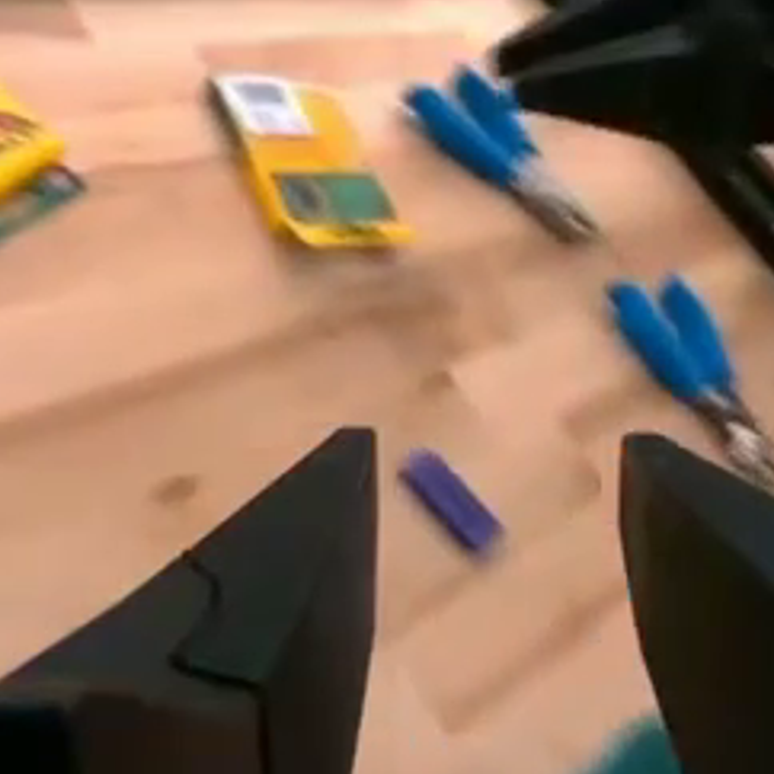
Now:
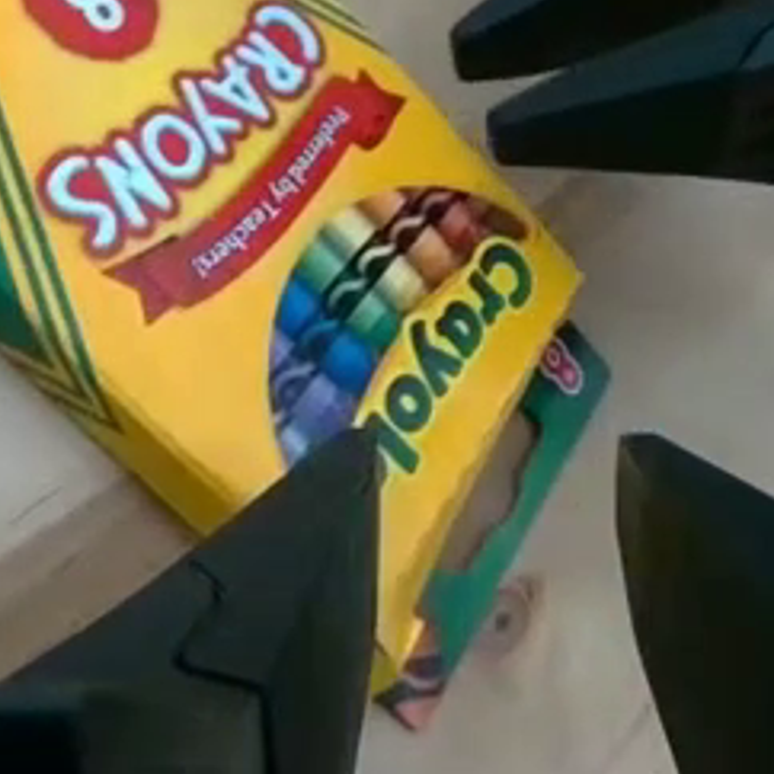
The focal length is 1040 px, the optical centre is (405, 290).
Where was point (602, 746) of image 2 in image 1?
hidden
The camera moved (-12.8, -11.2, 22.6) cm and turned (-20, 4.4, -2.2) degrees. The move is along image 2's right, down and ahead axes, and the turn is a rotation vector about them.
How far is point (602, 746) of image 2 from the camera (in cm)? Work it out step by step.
In image 1: hidden, so can't triangulate
Estimated depth ≈ 15.3 cm
